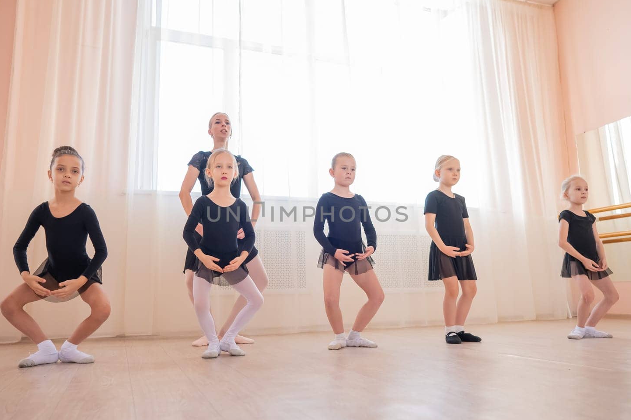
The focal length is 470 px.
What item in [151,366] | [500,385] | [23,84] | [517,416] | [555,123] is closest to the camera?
[517,416]

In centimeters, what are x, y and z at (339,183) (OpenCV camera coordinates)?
(13, -14, 252)

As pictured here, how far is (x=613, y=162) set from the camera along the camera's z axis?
433 centimetres

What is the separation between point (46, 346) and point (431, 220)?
1.99m

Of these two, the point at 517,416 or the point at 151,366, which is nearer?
the point at 517,416

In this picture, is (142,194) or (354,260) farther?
(142,194)

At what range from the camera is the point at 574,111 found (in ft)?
15.6

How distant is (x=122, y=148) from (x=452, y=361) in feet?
8.35

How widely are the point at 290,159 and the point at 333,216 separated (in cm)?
122

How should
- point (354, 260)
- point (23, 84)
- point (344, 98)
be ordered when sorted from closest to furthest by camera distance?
point (354, 260)
point (23, 84)
point (344, 98)

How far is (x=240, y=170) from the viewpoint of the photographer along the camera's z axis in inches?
110

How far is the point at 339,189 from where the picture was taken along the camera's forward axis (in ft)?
8.31

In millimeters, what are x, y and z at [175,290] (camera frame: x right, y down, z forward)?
(-944, 540, 3121)

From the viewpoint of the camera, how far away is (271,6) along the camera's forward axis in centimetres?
373

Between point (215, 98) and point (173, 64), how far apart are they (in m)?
0.39

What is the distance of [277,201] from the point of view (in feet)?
11.4

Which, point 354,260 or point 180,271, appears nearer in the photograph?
point 354,260

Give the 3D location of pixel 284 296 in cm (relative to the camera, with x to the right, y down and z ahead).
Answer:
(-22, 62, 332)

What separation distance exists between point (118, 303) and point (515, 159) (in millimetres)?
3642

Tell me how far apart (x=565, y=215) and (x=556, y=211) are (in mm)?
1858

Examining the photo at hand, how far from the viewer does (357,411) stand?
1010 mm

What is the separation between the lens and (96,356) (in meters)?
2.08

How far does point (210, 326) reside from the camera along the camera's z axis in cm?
205
